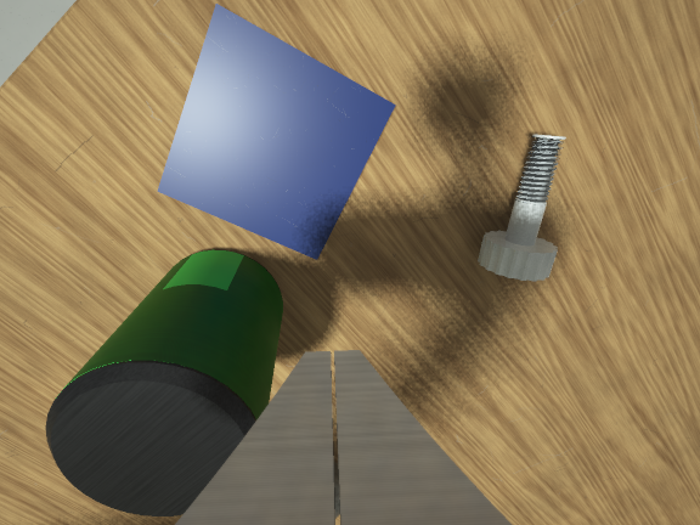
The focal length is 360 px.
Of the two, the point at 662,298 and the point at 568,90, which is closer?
the point at 568,90

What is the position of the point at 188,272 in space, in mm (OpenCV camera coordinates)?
(-81, 5, 178)

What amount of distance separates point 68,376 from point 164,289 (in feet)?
0.462

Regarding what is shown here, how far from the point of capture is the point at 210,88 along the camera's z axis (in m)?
0.176

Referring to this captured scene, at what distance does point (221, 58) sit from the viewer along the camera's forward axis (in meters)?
0.172

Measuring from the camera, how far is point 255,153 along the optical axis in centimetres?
19.0

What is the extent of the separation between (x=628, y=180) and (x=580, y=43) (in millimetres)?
85

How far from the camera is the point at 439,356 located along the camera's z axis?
257 millimetres

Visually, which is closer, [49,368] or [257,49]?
[257,49]

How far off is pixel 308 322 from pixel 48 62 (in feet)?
0.627

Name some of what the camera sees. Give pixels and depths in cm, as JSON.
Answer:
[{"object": "tile", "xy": [270, 136], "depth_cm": 18.8}, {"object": "can", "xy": [171, 387], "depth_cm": 11.4}, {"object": "bolt", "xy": [526, 220], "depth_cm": 19.4}]

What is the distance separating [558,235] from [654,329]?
116 millimetres

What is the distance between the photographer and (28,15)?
84.6 centimetres

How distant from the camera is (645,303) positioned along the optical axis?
0.255 meters

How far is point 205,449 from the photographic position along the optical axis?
4.93 inches

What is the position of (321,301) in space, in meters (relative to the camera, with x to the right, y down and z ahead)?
(-0.019, 0.025, 0.232)

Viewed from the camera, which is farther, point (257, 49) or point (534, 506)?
point (534, 506)

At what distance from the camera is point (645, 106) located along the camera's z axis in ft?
0.666
